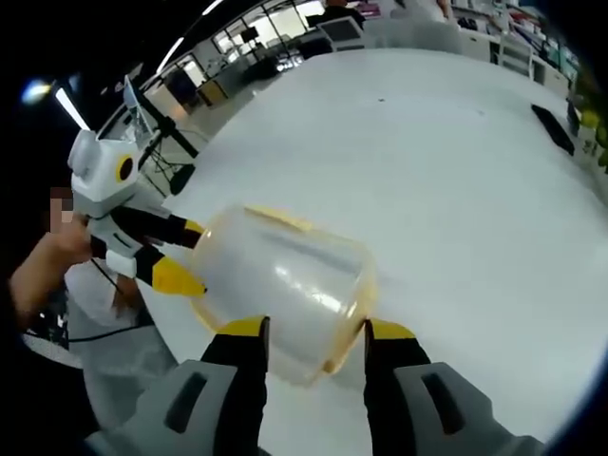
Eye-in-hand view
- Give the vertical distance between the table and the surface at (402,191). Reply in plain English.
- Its height is 0.0 cm.
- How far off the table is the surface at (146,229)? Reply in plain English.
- Its height is 12.2 cm.
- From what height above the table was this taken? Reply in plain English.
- The camera is at 19.5 cm.
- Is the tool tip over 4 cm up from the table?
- Yes.
